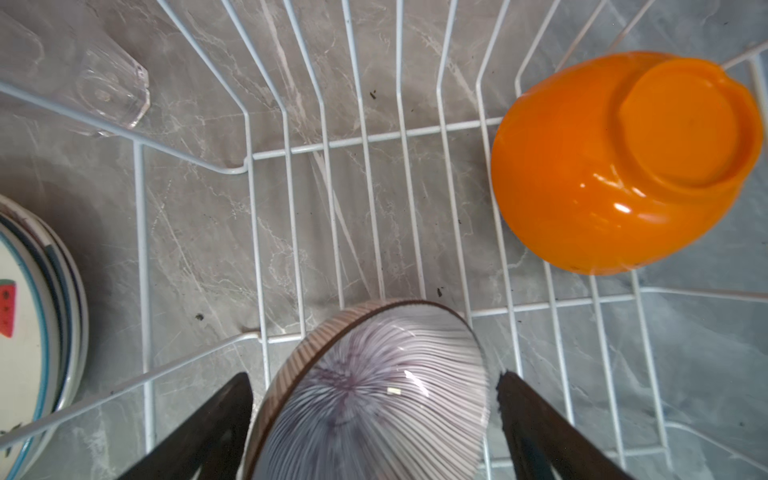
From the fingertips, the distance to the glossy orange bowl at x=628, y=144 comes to 14 centimeters.
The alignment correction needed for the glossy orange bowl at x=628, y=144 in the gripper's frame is 11 centimeters right and 7 centimeters up.
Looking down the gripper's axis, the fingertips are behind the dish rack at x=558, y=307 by 8 centimeters.
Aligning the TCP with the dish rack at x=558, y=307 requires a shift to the right.
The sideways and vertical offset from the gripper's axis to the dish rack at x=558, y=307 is 13 centimeters right and 4 centimeters down.
